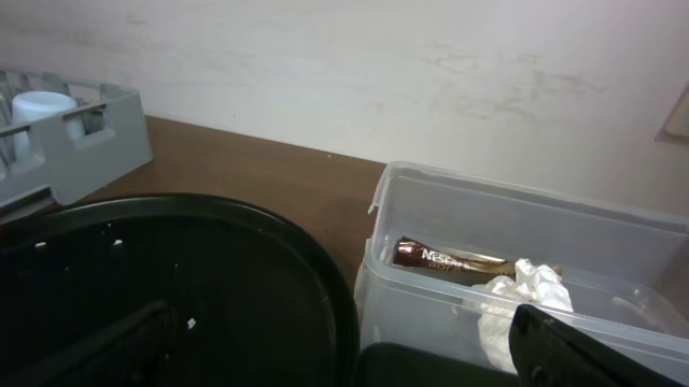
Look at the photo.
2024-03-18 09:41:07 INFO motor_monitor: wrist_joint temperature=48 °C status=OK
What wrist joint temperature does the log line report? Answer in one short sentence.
The reported wrist joint temperature is 48 °C.
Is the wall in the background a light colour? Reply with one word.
Yes
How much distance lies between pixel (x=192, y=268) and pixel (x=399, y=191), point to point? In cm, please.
22.3
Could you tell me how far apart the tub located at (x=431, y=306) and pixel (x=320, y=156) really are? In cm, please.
43.1
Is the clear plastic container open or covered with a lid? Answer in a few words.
Open, with no lid on
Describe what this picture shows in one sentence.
A clear plastic container holding a brown Nescafe stick packet and a crumpled white tissue-like item sits on a brown surface beside a large round black object, with a grey rack at the left and a pale wall behind.
